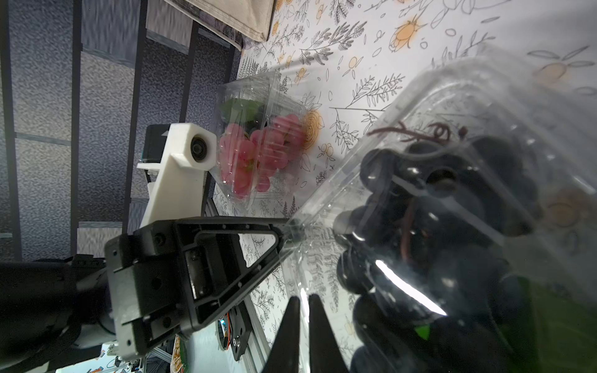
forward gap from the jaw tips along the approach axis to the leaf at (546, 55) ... 4.9 cm
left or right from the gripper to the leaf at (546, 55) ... right
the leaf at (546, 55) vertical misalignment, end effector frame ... up: 9.6 cm
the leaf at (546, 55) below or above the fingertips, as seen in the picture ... above
